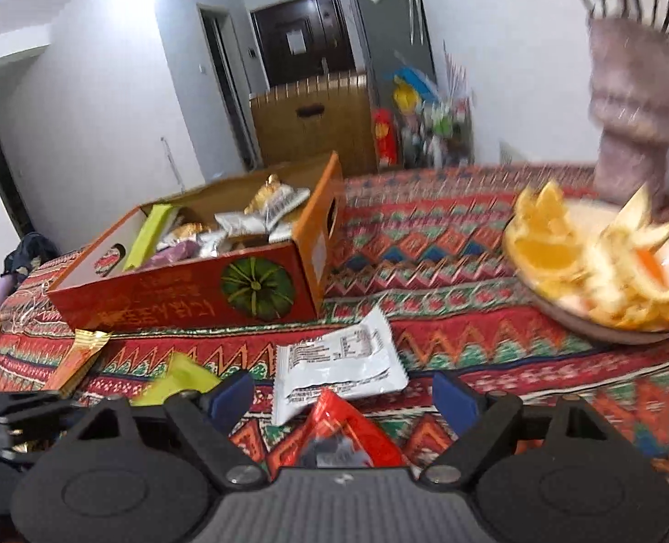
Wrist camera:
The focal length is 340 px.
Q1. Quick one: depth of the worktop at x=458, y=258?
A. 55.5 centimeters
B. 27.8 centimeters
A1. B

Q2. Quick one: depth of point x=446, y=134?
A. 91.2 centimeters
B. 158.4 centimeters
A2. B

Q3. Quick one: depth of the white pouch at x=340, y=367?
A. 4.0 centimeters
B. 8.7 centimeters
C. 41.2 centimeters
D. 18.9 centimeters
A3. D

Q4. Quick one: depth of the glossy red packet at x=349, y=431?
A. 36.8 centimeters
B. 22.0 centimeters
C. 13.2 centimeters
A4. C

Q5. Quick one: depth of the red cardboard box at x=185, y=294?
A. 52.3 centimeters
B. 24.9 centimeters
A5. B

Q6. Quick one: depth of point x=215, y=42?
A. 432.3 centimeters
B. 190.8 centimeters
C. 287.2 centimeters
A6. C

